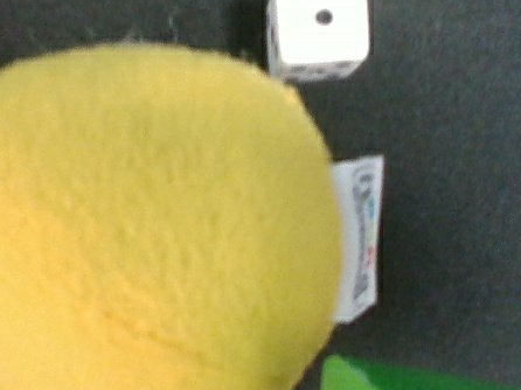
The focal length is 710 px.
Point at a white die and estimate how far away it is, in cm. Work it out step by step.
Position in the image: (317, 11)
Edge pixels: (267, 30), (369, 24)
Size in pixels = sqrt((369 - 267)^2 + (30 - 24)^2) = 102 px
True size ≈ 1.9 cm
Distance from the camera = focal length * true size / size in pixels = 710 * 1.9 / 102 = 13.2 cm
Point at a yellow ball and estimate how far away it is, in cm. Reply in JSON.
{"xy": [123, 217], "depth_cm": 8.7}
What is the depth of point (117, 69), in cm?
9.9
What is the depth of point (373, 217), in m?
0.112
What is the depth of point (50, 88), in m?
0.096
